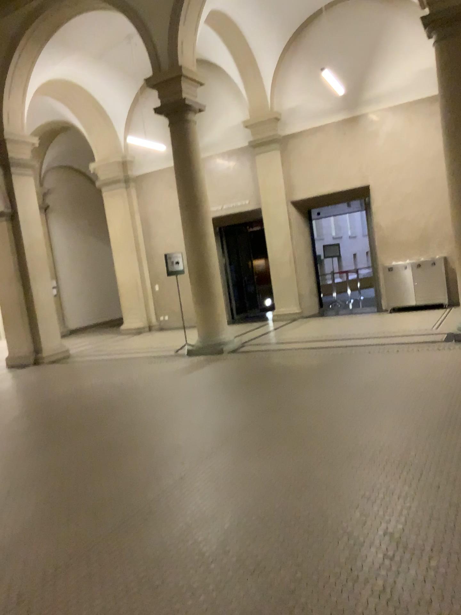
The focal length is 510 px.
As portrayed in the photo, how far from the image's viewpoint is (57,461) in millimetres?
4223

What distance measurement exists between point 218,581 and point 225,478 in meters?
1.10

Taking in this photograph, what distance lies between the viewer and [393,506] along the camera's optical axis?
278 centimetres

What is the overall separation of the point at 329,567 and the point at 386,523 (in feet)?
1.53

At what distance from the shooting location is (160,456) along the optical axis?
13.1 ft

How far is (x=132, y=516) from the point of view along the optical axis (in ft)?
10.1

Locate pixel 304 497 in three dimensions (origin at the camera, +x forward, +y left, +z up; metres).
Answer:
(3.02, -0.44, -1.15)

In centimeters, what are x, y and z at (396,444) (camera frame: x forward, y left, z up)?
(360, -117, -101)

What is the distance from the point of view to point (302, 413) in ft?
15.0

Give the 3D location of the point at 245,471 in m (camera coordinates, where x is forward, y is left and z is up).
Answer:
(3.51, -0.11, -1.16)

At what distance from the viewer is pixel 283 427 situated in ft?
14.0

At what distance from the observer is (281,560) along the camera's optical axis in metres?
2.43

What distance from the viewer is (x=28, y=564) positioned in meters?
2.70

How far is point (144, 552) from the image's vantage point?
105 inches
